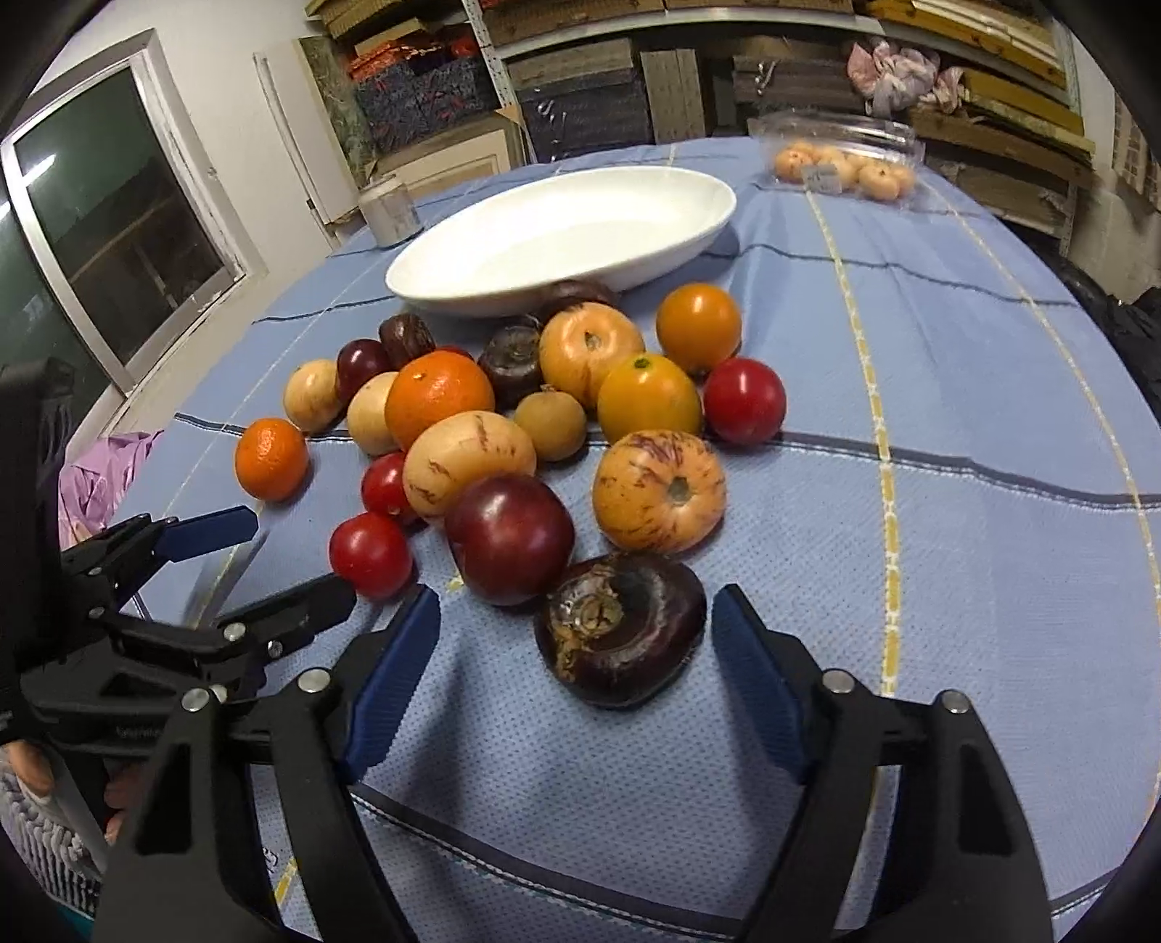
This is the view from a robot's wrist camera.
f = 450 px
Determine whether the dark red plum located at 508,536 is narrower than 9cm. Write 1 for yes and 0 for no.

1

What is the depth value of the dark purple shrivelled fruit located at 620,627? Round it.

11cm.

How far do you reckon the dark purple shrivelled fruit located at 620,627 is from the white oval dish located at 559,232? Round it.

33cm.

